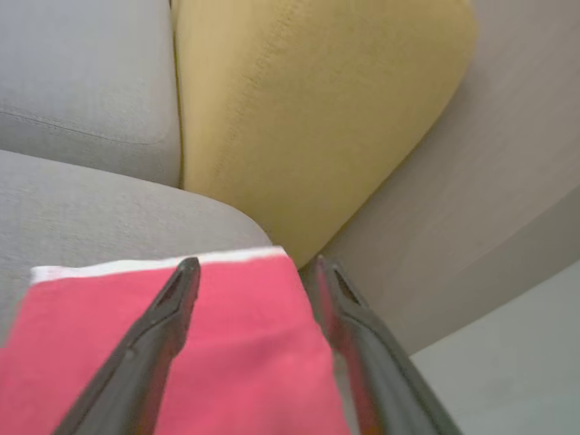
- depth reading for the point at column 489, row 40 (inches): 19
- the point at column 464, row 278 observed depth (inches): 18
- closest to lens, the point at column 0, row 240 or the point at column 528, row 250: point at column 0, row 240
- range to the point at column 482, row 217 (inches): 17
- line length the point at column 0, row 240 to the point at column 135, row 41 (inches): 24
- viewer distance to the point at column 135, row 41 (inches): 25
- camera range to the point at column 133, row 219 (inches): 11
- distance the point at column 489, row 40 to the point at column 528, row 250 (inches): 12
